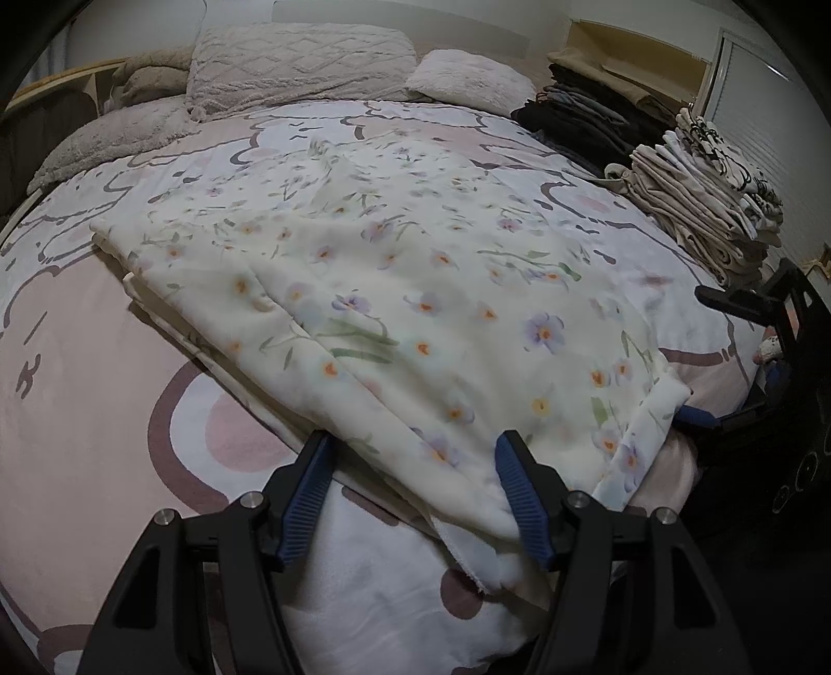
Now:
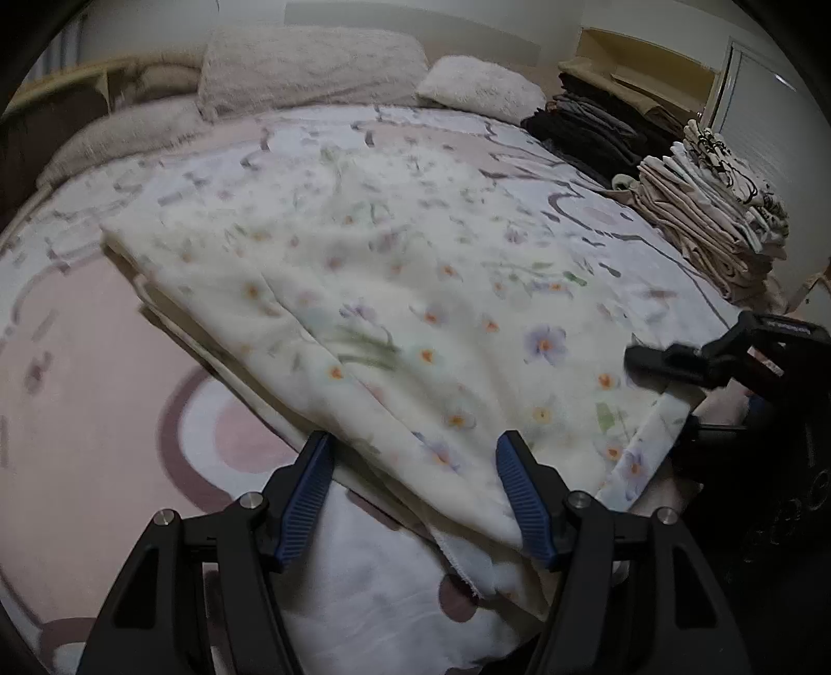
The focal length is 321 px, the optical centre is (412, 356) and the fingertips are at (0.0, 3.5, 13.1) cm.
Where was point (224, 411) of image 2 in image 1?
[217, 409]
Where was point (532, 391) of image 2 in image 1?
[531, 381]
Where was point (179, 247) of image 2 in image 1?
[168, 244]
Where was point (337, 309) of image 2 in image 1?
[329, 302]
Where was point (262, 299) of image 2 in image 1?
[251, 294]
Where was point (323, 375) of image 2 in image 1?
[317, 371]
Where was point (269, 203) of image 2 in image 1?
[259, 197]
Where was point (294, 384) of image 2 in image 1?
[287, 381]
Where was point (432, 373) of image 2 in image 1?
[429, 365]
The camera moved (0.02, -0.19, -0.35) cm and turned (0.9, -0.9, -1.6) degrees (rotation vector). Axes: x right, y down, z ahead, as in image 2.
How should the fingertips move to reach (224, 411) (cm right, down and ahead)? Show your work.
In image 1: (217, 409)
Lens distortion: too large to triangulate
Estimated depth ~ 11.8 cm
Right of the camera ~ -8.0 cm
Down from the camera ~ 2.3 cm
From the fingertips = (right, down, depth) - fingertips = (-8.0, 2.3, 11.8) - (0.0, 3.5, 13.1) = (-8.0, -1.2, -1.3) cm
Would the fingertips close on that exact spot? no
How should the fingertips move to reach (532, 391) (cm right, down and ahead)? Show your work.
In image 1: (531, 381)
Lens distortion: small
With the camera's turn undone = (531, 381) rotated by (-0.9, 0.9, 1.6) degrees = (536, 390)
Shift in x = 536 - 532 = 4 px, too small to triangulate
Estimated depth ~ 12.5 cm
Right of the camera ~ 4.9 cm
Down from the camera ~ 1.4 cm
From the fingertips = (right, down, depth) - fingertips = (4.9, 1.4, 12.5) - (0.0, 3.5, 13.1) = (4.9, -2.1, -0.6) cm
Would the fingertips close on that exact spot? no
